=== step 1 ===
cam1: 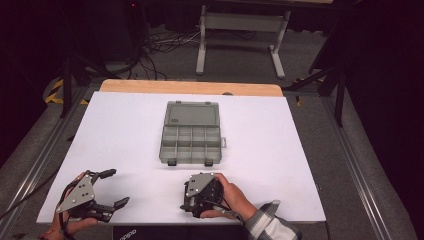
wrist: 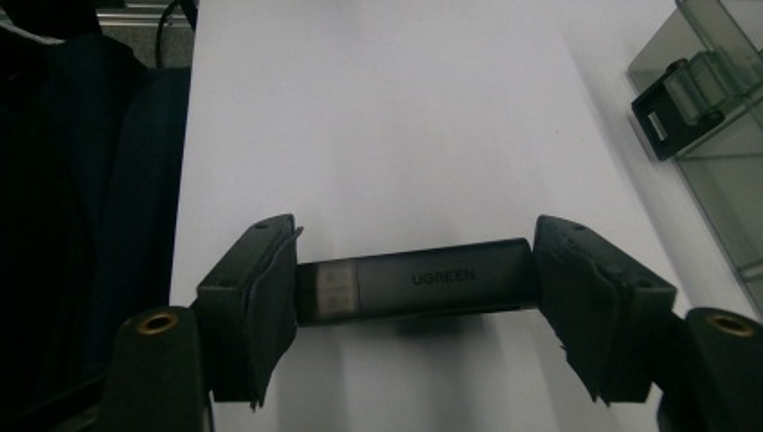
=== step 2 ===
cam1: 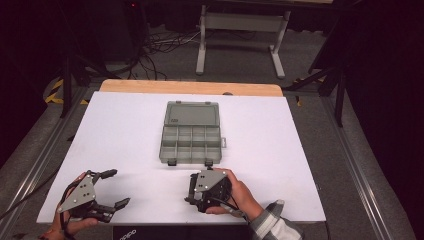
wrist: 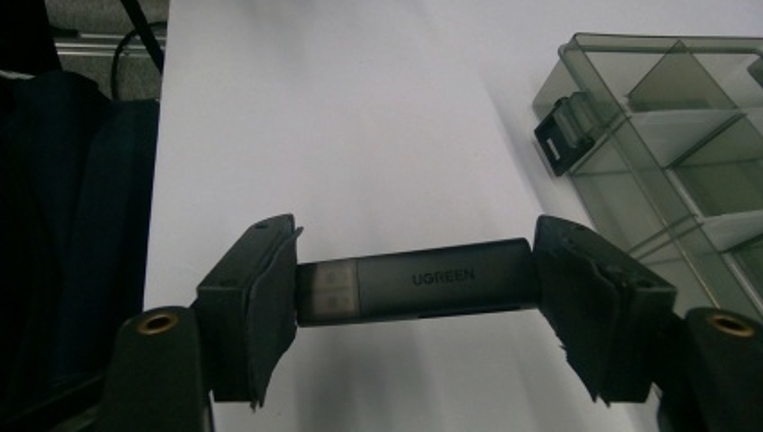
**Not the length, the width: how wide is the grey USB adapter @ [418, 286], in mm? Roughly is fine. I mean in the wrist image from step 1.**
Side to side, the width of the grey USB adapter @ [418, 286] is about 14 mm.

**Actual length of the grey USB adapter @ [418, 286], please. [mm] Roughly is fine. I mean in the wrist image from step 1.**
The maximum extent of the grey USB adapter @ [418, 286] is roughly 53 mm.

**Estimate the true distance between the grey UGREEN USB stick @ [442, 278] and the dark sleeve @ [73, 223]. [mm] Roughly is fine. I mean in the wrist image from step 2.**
The grey UGREEN USB stick @ [442, 278] and the dark sleeve @ [73, 223] are 208 mm apart.

